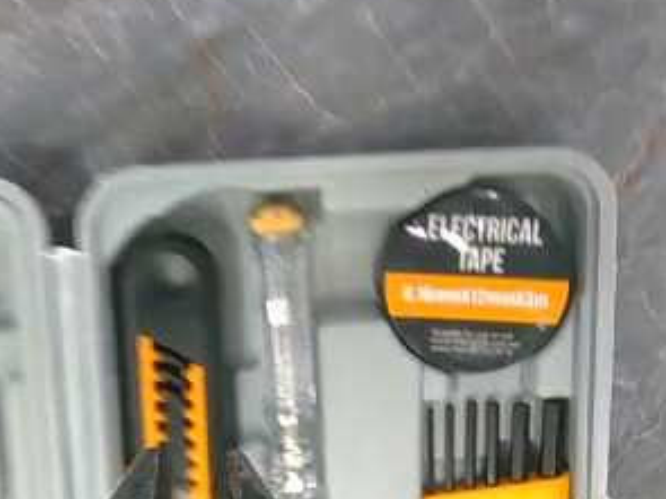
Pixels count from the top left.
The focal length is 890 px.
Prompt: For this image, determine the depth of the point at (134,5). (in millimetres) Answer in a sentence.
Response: The point at (134,5) sits about 223 mm away.

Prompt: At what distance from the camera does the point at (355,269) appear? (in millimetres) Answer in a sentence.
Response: That's 223 mm.

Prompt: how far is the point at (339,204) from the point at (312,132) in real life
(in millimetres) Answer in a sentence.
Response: It's about 27 mm.

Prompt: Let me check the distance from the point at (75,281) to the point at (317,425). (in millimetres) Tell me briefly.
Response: Best guess: 69 mm.

